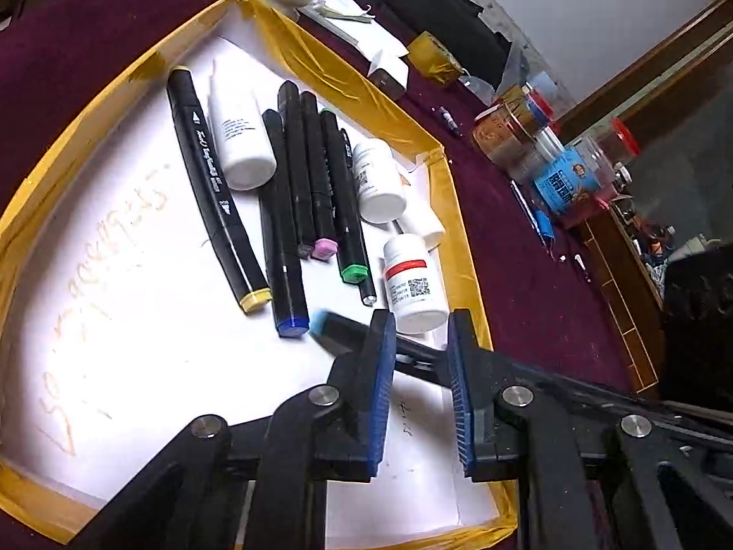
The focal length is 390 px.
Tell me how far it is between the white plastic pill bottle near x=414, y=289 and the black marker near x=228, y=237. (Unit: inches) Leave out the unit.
4.1

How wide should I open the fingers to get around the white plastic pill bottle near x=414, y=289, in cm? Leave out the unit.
3.3

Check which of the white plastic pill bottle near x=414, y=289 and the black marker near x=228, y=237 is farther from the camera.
white plastic pill bottle

